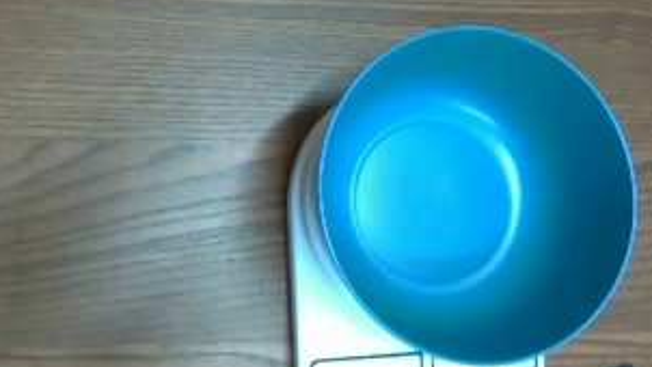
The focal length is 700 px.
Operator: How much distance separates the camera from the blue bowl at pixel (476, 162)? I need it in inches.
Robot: Approximately 16.3 inches.
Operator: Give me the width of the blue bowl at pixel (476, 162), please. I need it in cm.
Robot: Close to 16.0 centimeters.
